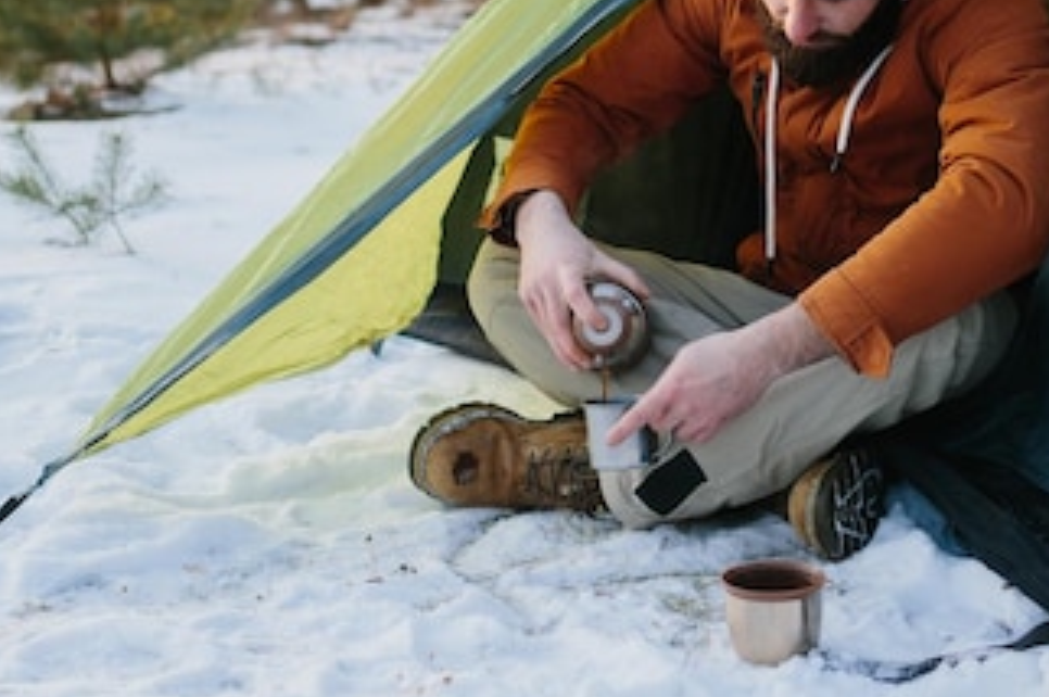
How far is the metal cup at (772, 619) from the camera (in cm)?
235.4
